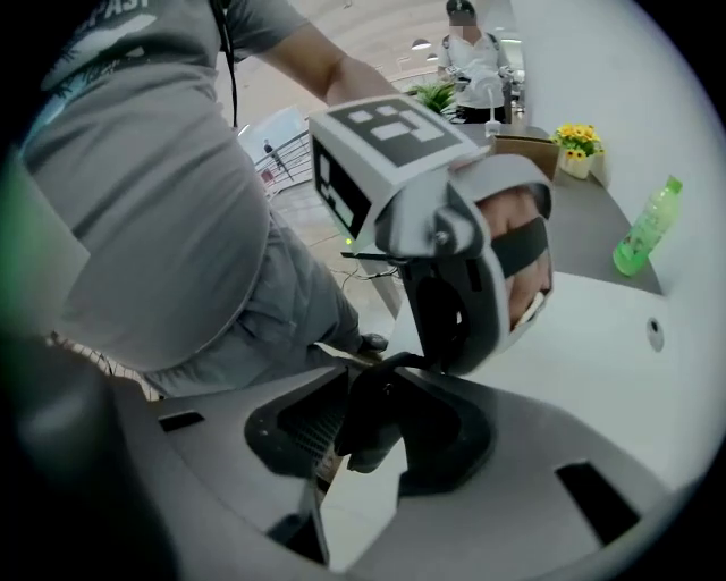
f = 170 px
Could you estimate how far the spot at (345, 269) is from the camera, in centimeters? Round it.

147 cm.

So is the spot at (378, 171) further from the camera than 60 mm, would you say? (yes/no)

Yes.

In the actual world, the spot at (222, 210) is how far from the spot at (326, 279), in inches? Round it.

11 in.

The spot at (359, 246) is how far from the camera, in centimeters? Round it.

14 cm.

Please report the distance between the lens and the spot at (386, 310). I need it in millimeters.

1123 mm.

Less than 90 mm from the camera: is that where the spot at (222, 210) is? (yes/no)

No.

